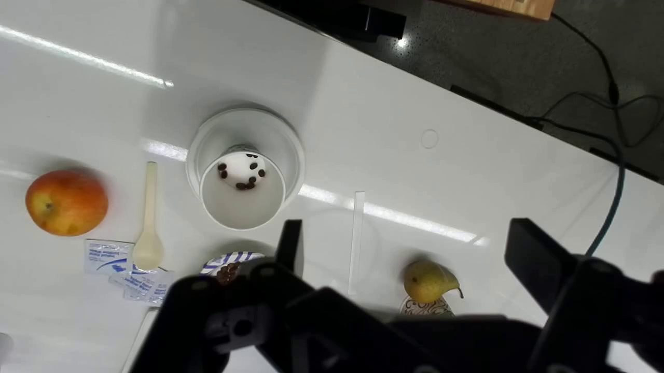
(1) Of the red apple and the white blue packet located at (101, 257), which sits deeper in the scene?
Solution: white blue packet
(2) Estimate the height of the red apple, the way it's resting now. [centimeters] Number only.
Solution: 6.1
